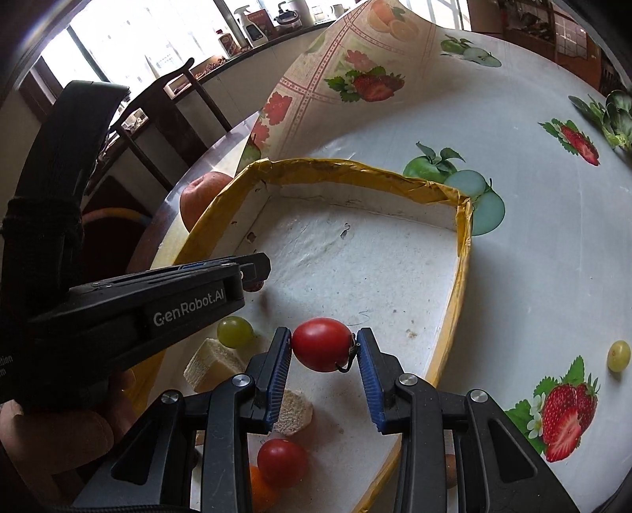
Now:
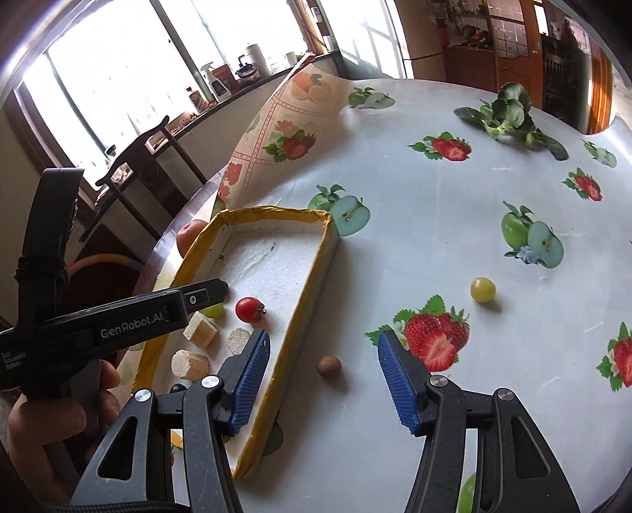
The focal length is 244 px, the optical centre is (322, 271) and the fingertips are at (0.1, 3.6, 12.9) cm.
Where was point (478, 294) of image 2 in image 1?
[618, 364]
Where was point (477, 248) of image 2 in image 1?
[618, 294]
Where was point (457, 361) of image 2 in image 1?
[578, 445]
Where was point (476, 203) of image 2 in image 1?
[615, 230]
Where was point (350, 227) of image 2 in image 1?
[478, 222]
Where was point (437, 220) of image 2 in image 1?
[582, 242]
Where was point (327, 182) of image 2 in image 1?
[432, 142]
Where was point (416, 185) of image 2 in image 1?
[558, 182]
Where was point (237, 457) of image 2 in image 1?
out of view
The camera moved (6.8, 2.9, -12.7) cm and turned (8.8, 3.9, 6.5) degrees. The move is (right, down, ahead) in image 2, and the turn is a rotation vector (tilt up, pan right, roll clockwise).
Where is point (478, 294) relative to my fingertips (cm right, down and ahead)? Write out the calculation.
Same point in image 1: (618, 364)
Lens distortion: too large to triangulate
Depth by eye ~ 18.9 cm
Right of the camera ~ 14.3 cm
Down from the camera ~ 2.1 cm
From the fingertips = (right, down, depth) - fingertips = (14.3, 2.1, 18.9) - (0.1, 3.6, 12.9) = (14.2, -1.5, 6.0) cm
Between the fingers? no
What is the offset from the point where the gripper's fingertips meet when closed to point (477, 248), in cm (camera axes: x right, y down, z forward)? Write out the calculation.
Same point in image 1: (618, 294)
Lens distortion: too large to triangulate
Depth by eye ~ 22.2 cm
Right of the camera ~ 16.6 cm
Down from the camera ~ -2.5 cm
From the fingertips = (right, down, depth) - fingertips = (16.6, -2.5, 22.2) - (0.1, 3.6, 12.9) = (16.5, -6.1, 9.3) cm
Between the fingers? no
